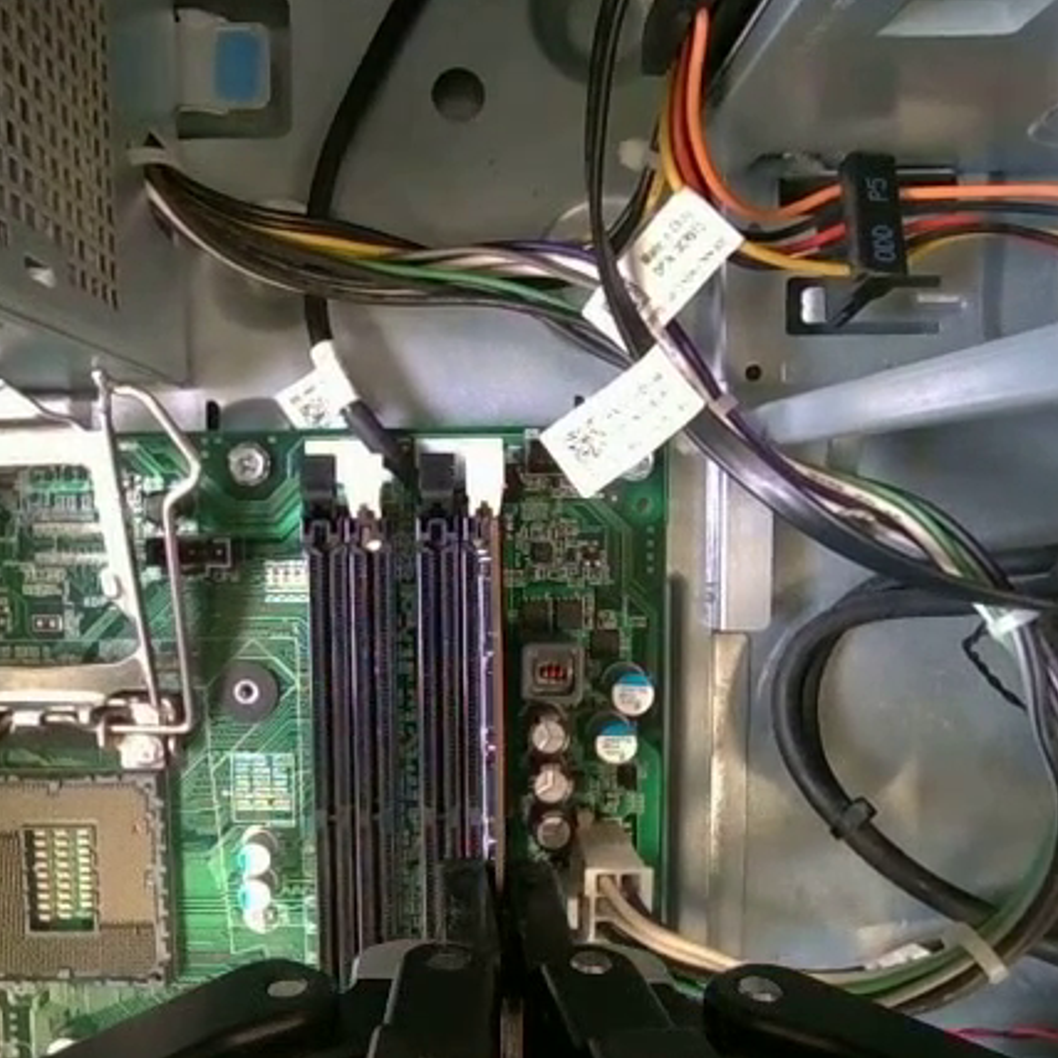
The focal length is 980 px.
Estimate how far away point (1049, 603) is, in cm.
14.9
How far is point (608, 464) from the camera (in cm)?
15.8
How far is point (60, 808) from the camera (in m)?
0.190
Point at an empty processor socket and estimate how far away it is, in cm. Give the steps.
Pixel: (60, 878)
Endpoints: (62, 780), (65, 976)
Span in pixels = sqrt((65 - 62)^2 + (976 - 780)^2) = 196 px
True span ≈ 4.0 cm
Distance = focal length * true span / span in pixels = 980 * 4.0 / 196 = 20.0 cm
